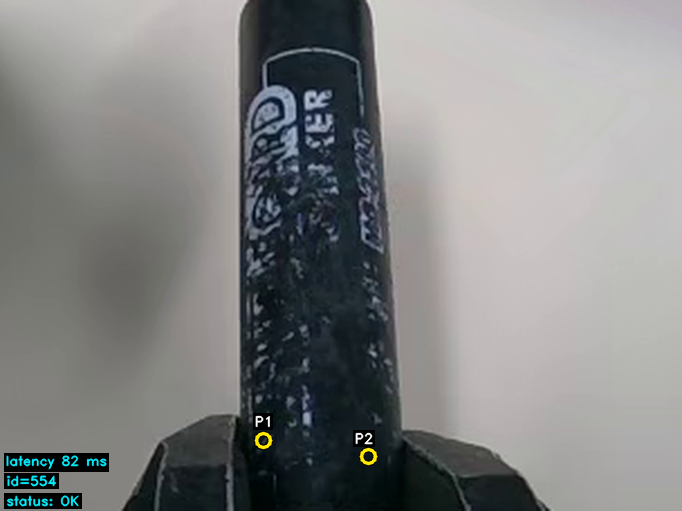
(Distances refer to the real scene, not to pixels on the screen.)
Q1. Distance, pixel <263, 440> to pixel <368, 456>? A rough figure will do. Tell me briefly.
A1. 1cm or so.

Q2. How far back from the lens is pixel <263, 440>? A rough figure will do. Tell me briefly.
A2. Looks like 9cm.

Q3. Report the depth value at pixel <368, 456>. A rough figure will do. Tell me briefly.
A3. Approximately 9cm.

